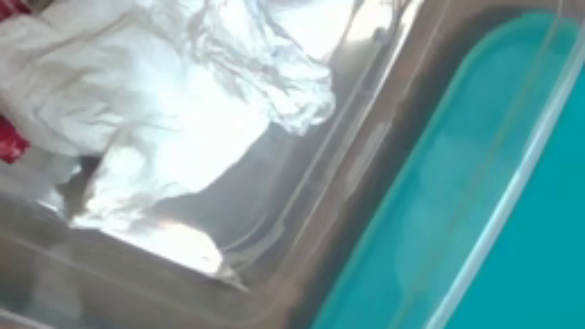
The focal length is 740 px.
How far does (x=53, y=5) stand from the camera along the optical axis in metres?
0.250

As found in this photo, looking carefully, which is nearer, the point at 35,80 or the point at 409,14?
the point at 35,80

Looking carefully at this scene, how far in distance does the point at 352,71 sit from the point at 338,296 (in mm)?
106

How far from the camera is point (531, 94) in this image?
24.0cm

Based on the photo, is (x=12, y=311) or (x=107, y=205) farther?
(x=12, y=311)

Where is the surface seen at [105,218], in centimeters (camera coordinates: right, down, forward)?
(-6.6, 1.9, 26.5)

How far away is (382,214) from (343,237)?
0.021 m

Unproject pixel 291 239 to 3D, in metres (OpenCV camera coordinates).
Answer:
(0.000, 0.033, 0.338)

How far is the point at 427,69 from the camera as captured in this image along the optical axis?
0.334 meters

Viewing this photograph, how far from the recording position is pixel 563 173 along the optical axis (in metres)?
0.370

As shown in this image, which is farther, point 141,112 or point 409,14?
point 409,14

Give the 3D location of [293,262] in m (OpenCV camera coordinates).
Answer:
(0.001, 0.044, 0.341)

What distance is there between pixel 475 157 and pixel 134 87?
0.158 m

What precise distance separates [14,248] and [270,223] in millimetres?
107

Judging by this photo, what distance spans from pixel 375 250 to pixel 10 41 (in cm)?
18.6

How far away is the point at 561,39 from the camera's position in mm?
236

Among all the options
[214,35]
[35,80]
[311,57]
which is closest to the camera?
[35,80]

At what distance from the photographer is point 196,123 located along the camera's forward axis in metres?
0.274

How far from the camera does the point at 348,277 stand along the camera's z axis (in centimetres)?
34.9

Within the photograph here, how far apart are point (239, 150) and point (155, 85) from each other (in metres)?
0.047

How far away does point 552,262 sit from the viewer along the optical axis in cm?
38.2

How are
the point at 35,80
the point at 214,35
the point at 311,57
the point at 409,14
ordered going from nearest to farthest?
1. the point at 35,80
2. the point at 214,35
3. the point at 311,57
4. the point at 409,14

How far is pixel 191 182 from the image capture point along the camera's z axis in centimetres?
28.7
